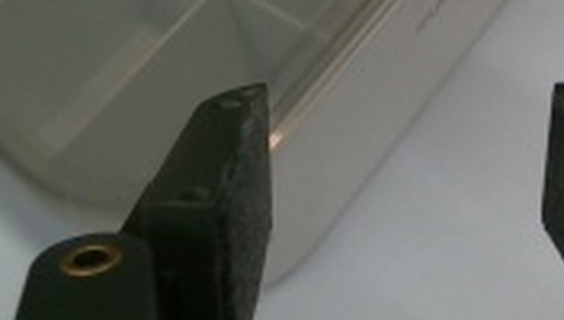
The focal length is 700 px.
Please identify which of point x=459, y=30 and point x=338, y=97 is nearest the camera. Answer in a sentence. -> It's point x=338, y=97.
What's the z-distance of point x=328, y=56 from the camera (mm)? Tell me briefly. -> Approximately 165 millimetres.
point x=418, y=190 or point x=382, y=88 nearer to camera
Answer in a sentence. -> Point x=382, y=88 is in front.
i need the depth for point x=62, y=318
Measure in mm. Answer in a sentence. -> The camera is 64 millimetres from point x=62, y=318.
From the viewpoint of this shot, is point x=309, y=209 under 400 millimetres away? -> Yes.
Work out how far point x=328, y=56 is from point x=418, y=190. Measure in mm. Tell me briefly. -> Roughly 78 millimetres in a straight line.
